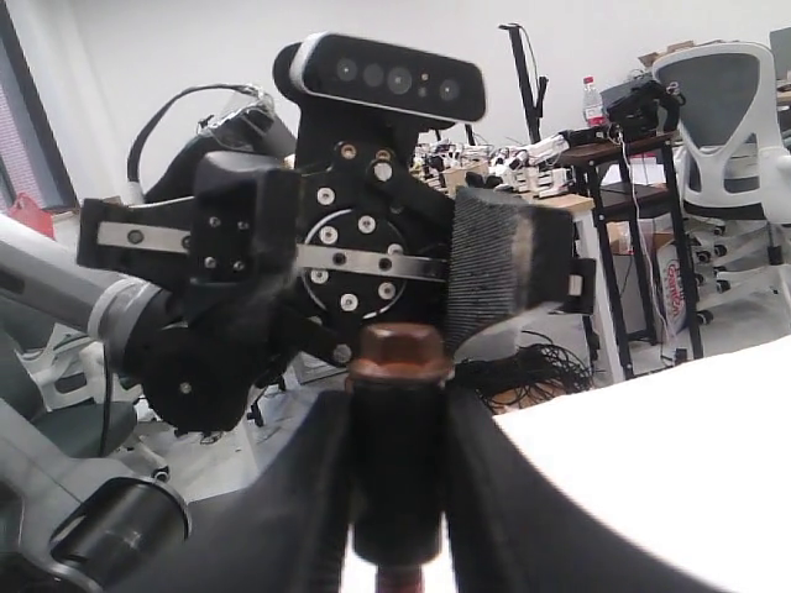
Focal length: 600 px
If you ran a tape measure from the lens to each object, which of the rusty bolt at (397, 351) or the black strip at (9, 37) would give the larger reading? -> the black strip
Sweeping your eyes across this photo in one direction, from which side, right or left, should you start so that the rusty bolt at (397, 351) is seen before the black strip? -> right
Suppose you trimmed away the left half of the picture. Would most of the black strip remain? -> no
If rows were numbered upward starting from the bottom edge, which of the rusty bolt at (397, 351) or the black strip would be in a lower-numbered row? -> the rusty bolt
